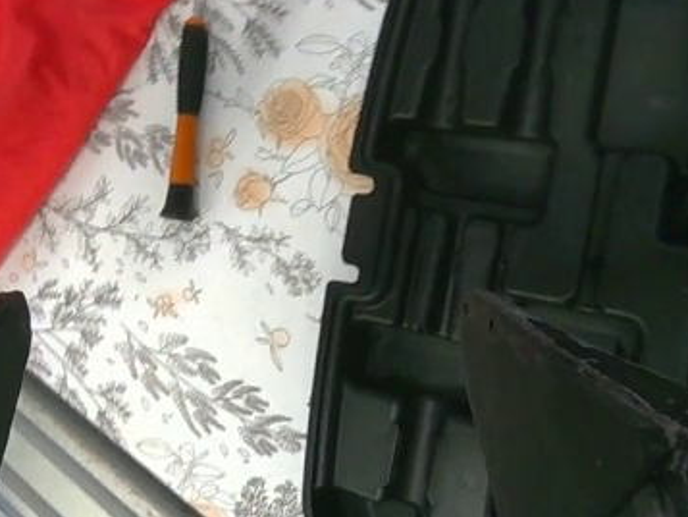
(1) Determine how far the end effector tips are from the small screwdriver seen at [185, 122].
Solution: approximately 21.0cm
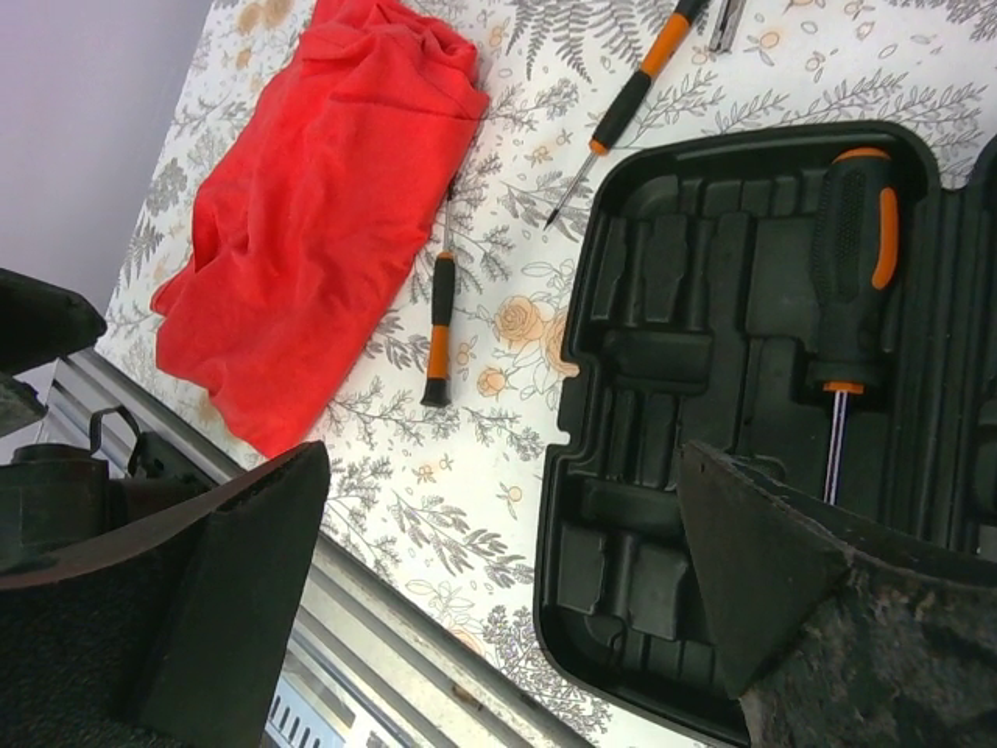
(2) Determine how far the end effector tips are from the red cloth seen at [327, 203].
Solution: approximately 31.5cm
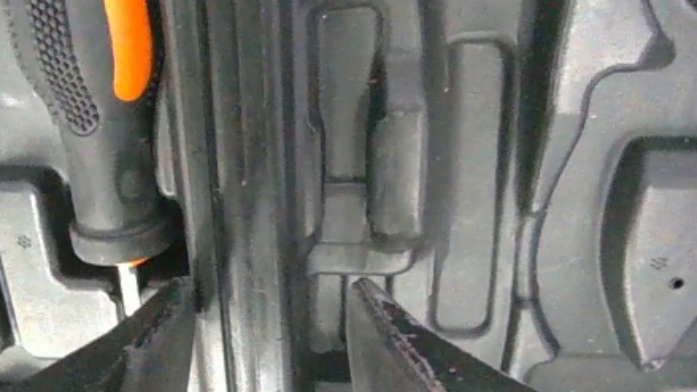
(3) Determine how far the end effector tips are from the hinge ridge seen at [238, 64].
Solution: approximately 5.5cm
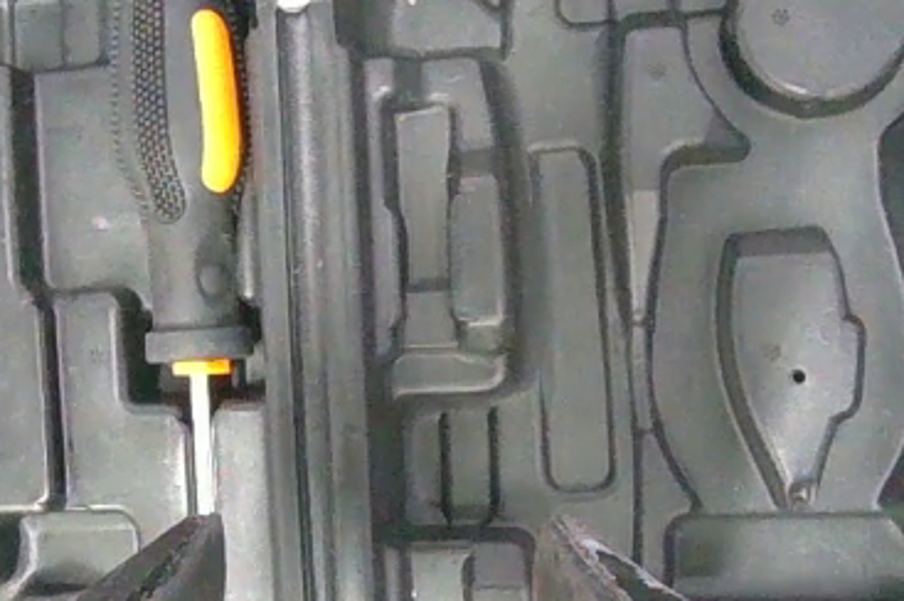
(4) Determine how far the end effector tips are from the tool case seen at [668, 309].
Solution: approximately 10.0cm
